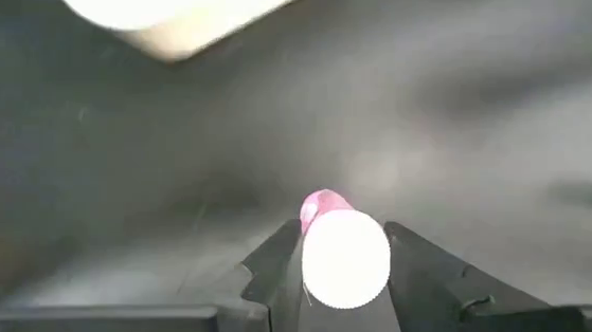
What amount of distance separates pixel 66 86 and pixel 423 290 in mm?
228

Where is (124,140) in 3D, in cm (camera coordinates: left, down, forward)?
(10.5, -1.6, 21.6)

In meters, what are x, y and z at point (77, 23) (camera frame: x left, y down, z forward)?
(0.130, -0.085, 0.212)

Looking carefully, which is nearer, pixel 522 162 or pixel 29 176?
pixel 29 176

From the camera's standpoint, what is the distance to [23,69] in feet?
0.683

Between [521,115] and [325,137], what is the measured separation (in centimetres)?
15.6

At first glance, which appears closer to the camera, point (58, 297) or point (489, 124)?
point (58, 297)

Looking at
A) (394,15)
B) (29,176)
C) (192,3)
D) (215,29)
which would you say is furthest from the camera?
(394,15)

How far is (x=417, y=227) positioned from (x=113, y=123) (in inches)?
8.42

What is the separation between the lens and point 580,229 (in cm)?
26.3

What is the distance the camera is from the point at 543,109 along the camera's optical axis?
257 mm

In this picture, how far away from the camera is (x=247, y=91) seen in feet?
0.741

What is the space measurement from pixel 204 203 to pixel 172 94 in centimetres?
7.2

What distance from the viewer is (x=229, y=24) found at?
0.190 m

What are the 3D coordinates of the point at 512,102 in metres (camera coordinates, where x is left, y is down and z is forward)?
(-0.165, -0.049, 0.253)

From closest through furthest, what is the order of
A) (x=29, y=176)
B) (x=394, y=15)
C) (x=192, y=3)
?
1. (x=192, y=3)
2. (x=29, y=176)
3. (x=394, y=15)

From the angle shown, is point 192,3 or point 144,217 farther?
point 144,217

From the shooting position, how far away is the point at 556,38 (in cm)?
25.8

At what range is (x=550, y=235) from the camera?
0.259 m

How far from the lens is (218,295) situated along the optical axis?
0.061 metres

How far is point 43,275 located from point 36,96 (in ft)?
0.351

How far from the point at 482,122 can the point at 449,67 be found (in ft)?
0.158

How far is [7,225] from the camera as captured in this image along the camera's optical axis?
20.7 centimetres
